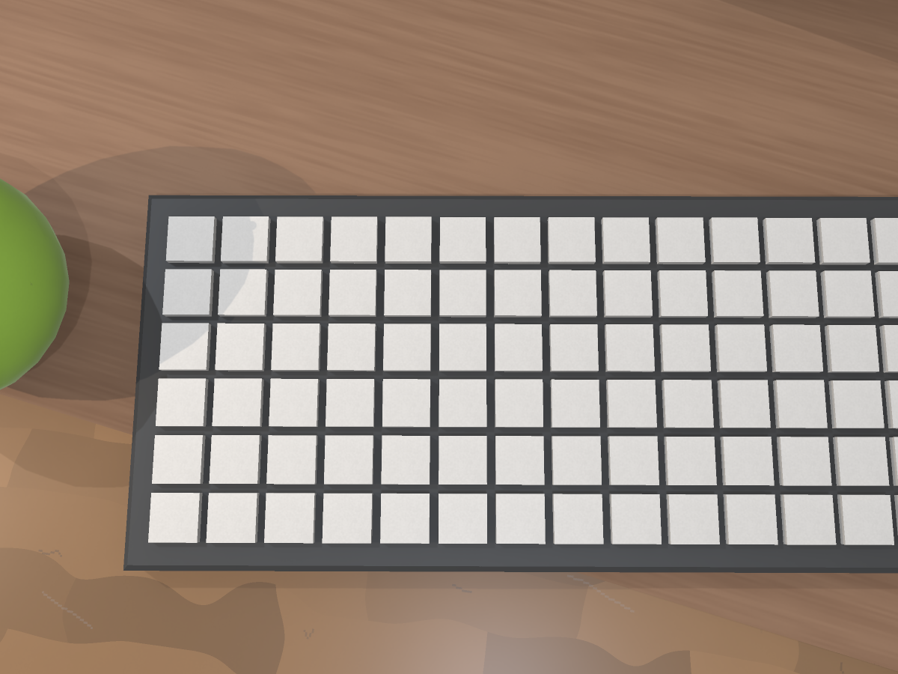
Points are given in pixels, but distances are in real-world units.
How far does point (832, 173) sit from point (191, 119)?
24.3 cm

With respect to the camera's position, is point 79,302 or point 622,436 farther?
point 79,302

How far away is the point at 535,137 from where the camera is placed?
30.4cm

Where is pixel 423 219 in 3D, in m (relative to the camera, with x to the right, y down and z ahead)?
(-0.009, -0.041, 0.281)

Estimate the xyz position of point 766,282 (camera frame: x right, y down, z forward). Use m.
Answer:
(0.111, -0.019, 0.280)

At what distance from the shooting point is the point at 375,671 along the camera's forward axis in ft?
0.896

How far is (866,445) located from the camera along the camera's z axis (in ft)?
0.878

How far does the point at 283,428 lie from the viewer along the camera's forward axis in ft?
0.892

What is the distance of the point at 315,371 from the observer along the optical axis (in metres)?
0.275

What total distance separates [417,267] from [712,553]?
138mm

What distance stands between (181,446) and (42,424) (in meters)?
0.060

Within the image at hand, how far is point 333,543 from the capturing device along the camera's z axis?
26.6 cm

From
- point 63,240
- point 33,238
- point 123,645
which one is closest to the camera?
point 33,238

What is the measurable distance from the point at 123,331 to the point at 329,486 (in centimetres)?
9.7

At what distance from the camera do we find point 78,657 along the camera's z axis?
0.899 ft

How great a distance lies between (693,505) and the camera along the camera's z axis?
0.265 meters

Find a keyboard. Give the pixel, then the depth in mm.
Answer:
(516, 385), 271 mm
